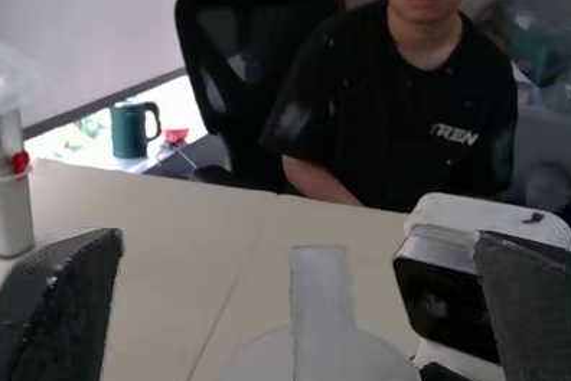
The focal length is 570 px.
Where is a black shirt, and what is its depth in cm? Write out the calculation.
Location: (401, 132)
Edge pixels: (286, 84), (513, 132)
Size in pixels = √((513 − 286)² + (132 − 84)²) = 232 px
True size ≈ 44.2 cm
Distance from the camera = focal length × true size ÷ size in pixels = 570 × 44.2 ÷ 232 = 108.6 cm
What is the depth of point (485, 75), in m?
1.025
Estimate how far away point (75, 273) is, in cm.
8.1
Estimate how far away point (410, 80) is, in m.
1.011
